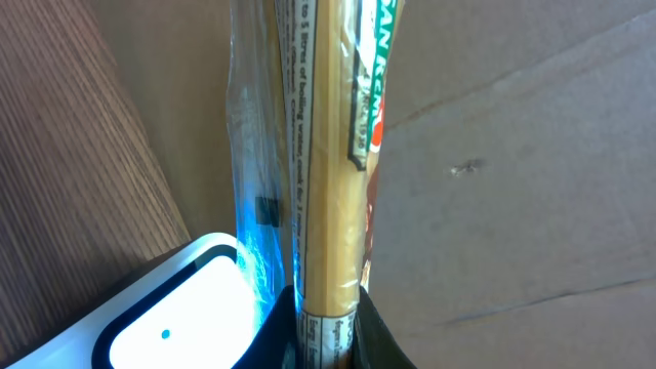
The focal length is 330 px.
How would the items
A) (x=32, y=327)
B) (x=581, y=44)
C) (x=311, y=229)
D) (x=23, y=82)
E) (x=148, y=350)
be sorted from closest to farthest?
(x=311, y=229)
(x=148, y=350)
(x=32, y=327)
(x=581, y=44)
(x=23, y=82)

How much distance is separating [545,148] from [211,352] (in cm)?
22.5

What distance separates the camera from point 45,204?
0.648 ft

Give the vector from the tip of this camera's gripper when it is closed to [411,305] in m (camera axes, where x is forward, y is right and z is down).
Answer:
(0.148, 0.063, 0.055)

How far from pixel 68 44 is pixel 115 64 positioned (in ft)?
0.118

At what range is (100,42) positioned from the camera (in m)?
0.281

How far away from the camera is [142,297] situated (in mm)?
150

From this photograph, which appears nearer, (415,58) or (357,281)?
(357,281)

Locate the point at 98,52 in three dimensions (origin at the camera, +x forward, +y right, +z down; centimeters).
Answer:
(27.4, -18.9, -10.9)

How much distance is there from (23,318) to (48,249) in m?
0.038

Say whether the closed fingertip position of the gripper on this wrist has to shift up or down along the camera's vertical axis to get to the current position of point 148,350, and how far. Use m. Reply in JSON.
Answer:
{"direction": "down", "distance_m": 0.041}

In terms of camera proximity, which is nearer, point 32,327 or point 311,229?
point 311,229

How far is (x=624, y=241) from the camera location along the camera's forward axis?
0.195 m

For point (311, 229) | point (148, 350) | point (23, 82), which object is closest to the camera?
point (311, 229)

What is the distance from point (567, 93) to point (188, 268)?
0.775ft

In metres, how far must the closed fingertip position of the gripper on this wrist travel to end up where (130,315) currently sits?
0.102

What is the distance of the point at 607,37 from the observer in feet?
0.613

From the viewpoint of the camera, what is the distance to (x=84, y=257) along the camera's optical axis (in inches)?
8.06

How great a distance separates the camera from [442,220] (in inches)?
9.00

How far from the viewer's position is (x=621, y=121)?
18.9 centimetres

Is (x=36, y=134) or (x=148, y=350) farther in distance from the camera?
(x=36, y=134)

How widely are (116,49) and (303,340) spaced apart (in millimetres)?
326

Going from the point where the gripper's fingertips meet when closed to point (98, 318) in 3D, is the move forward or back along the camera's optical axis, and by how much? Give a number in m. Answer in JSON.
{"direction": "forward", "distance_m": 0.042}

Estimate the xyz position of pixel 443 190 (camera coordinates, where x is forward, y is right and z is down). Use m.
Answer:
(0.226, 0.080, 0.005)

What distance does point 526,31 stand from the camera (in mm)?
200

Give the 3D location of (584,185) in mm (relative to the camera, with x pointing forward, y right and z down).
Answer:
(198, 156, 1)

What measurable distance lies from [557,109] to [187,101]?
0.275 m
